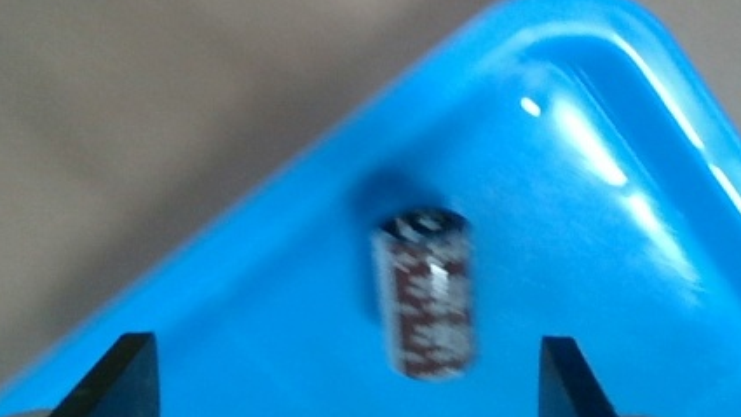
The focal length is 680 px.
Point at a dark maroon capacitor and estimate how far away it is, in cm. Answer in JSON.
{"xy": [426, 295], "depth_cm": 20.2}
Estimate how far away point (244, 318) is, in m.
0.23
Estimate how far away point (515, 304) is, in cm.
23.4
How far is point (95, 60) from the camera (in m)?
0.21
